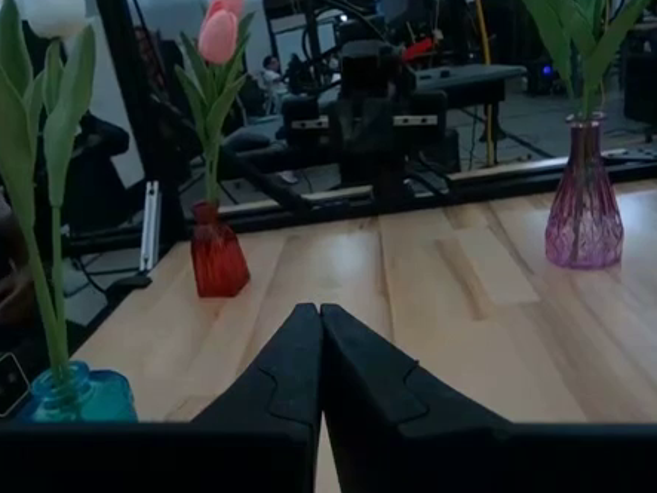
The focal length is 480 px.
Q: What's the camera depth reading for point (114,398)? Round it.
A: 28 cm
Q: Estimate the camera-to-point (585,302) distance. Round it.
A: 45 cm
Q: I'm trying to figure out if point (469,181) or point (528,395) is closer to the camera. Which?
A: Point (528,395)
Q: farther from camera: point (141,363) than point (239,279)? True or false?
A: False
